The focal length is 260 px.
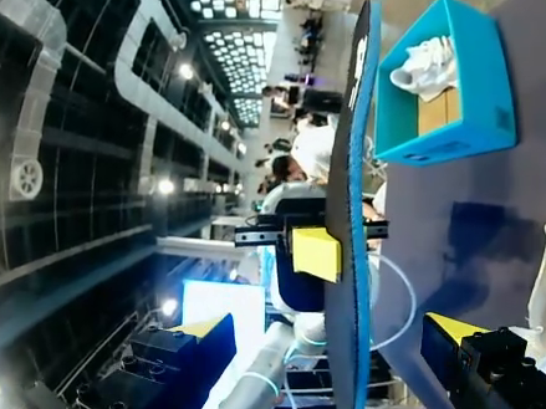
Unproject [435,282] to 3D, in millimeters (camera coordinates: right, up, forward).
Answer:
(389, -190, 524)

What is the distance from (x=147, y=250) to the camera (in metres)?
6.144

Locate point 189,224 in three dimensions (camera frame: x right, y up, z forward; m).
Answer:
(-2.515, -0.552, 7.564)

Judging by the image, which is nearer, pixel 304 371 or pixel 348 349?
pixel 348 349

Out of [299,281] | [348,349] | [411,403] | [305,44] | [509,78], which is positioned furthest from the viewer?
[305,44]

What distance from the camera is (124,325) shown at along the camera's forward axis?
5.115m

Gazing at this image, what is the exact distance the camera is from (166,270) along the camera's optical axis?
22.193ft

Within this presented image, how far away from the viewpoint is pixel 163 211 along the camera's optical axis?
6.729 metres

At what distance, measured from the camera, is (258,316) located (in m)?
1.824

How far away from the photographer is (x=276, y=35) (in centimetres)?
607.0

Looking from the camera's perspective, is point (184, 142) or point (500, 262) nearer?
point (500, 262)

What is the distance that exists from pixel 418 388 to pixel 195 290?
169.2 centimetres

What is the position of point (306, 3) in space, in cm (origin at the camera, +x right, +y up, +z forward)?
(47.1, 477.5, 482.8)

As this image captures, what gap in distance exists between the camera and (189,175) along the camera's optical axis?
24.957 feet

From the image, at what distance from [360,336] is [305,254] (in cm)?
7.2

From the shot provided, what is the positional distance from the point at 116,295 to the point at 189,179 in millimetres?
3925

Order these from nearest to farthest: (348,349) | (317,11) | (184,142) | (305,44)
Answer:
1. (348,349)
2. (317,11)
3. (305,44)
4. (184,142)

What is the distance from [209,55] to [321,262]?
846.7 centimetres

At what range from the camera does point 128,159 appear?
17.383ft

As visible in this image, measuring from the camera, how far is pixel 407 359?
1.932ft

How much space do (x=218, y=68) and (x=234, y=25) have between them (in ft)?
5.186

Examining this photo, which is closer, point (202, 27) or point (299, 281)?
point (299, 281)

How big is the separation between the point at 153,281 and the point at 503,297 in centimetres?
723.1
